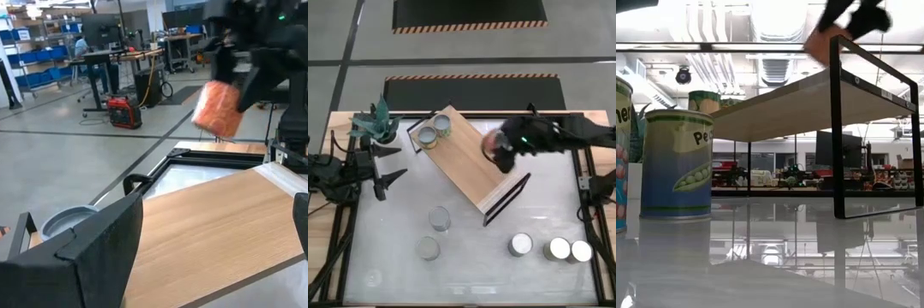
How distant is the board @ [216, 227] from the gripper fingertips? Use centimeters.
25.6 cm
